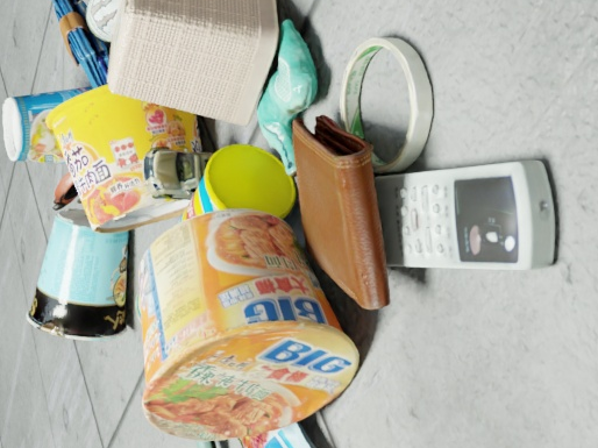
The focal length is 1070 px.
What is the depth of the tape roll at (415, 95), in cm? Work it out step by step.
Opposite edges: (388, 36), (388, 173)
Physical size across the view ≈ 8.7 cm
Apparent size = 173 − 36 = 137 px
Distance = focal length × physical size ÷ apparent size = 1070 × 8.7 ÷ 137 = 67.9 cm
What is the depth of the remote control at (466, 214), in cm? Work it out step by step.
Opposite edges: (382, 230), (555, 211)
Physical size across the view ≈ 10.0 cm
Apparent size = √((555 − 382)² + (230 − 211)²) = 174 px
Distance = focal length × physical size ÷ apparent size = 1070 × 10.0 ÷ 174 = 61.5 cm
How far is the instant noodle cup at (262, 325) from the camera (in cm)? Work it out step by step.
Opposite edges: (243, 209), (243, 439)
Physical size across the view ≈ 16.3 cm
Apparent size = 439 − 209 = 230 px
Distance = focal length × physical size ÷ apparent size = 1070 × 16.3 ÷ 230 = 75.8 cm
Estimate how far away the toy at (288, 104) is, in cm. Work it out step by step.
Opposite edges: (284, 19), (292, 176)
Physical size across the view ≈ 11.4 cm
Apparent size = √((292 − 284)² + (176 − 19)²) = 157 px
Distance = focal length × physical size ÷ apparent size = 1070 × 11.4 ÷ 157 = 77.7 cm
